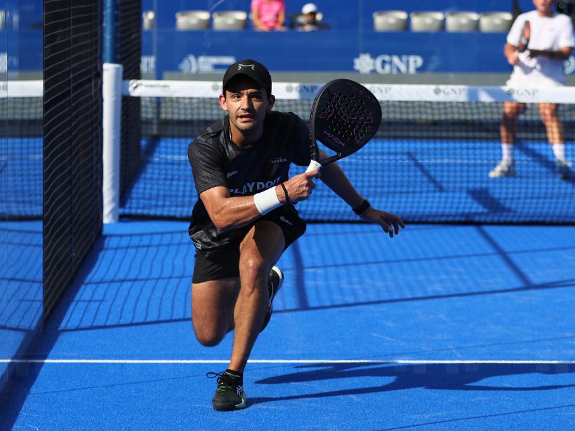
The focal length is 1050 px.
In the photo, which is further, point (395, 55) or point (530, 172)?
point (395, 55)

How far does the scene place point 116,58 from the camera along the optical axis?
10148 mm

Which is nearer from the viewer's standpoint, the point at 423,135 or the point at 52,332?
the point at 52,332

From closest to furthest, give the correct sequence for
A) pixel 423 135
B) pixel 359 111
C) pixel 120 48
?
pixel 359 111, pixel 120 48, pixel 423 135

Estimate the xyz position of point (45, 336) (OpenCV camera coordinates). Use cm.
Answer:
(-143, 71, 618)

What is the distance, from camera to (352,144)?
4565mm

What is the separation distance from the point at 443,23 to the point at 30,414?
10835mm

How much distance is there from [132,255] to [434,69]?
7.57 metres

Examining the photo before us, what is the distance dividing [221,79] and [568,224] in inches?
218

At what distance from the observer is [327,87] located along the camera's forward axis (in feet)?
14.8

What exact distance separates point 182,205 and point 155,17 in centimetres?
511

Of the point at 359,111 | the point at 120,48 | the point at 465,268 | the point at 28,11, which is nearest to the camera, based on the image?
the point at 359,111

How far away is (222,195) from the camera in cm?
472

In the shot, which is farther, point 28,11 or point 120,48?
point 120,48

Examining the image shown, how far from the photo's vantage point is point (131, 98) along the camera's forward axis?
1137cm

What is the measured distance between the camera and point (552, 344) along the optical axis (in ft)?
20.1

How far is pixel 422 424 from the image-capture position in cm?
479

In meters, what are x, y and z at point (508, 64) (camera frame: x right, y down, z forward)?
(3.07, -2.10, 14.54)

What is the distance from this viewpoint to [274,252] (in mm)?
5028

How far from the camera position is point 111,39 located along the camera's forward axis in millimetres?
9937

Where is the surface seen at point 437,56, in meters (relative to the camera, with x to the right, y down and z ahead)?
(2.12, -2.25, 14.81)

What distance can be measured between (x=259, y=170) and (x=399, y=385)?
4.37ft

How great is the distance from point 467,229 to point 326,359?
4155mm
